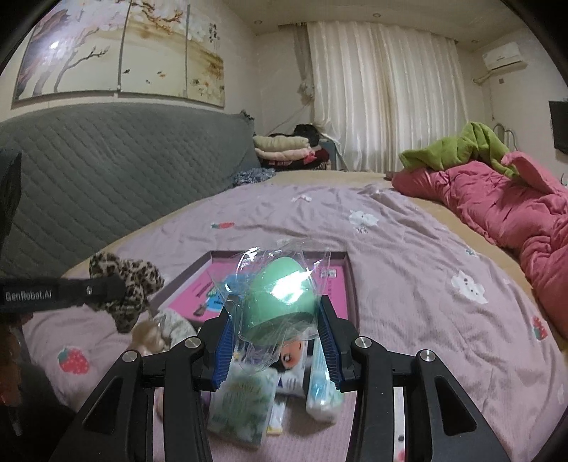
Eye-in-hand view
1. Does the surface at (429,205) or the surface at (448,343) sit farther from the camera?
the surface at (429,205)
2. How far is the surface at (448,343) located from the surface at (111,222)? (Unit: centimetres)
around 95.6 centimetres
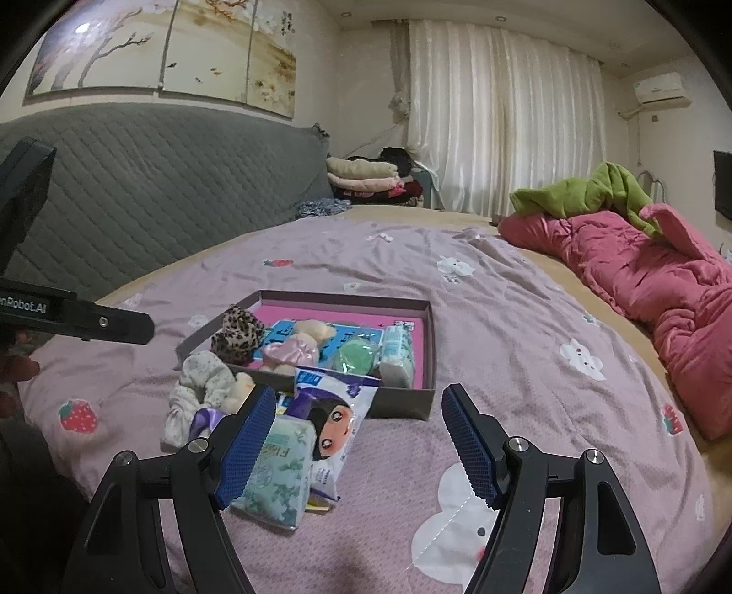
3. Does the surface at (415,445) or the surface at (172,270) sit farther from the camera?
the surface at (172,270)
4. How far is the surface at (249,420) located from the surface at (172,270)? (Unit: centimetres)
around 76.3 centimetres
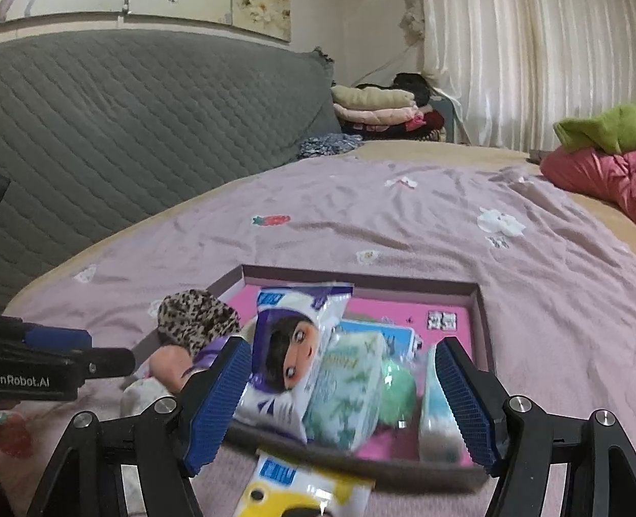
5. Does the surface at (504,51) or the surface at (528,262) sit farther from the camera?
the surface at (504,51)
6. How far is the surface at (210,214) located from the surface at (152,250)? (Unit: centimetres)
around 17.8 centimetres
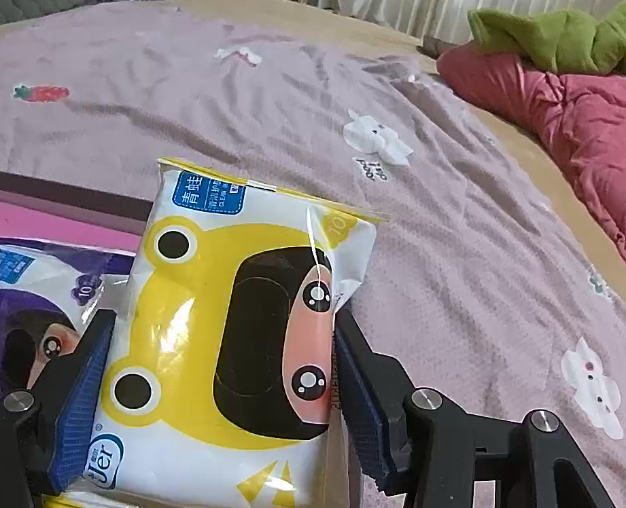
7. Does the surface at (495,384) or the surface at (257,216) sit farther from the camera?
the surface at (495,384)
8. How far is the surface at (25,434) located from the surface at (126,492)? (Unit: centimetres)
around 3.0 centimetres
